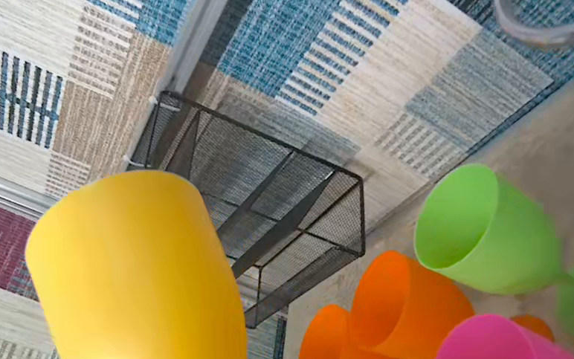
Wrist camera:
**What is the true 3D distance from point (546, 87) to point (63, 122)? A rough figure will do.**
About 64 cm apart.

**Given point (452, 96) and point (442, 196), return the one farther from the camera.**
Point (452, 96) is further away.

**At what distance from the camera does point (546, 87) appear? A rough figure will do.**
Maybe 62 cm.

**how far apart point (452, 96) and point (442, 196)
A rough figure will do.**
It comes to 26 cm.

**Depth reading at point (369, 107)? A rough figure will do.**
It's roughly 68 cm from the lens.

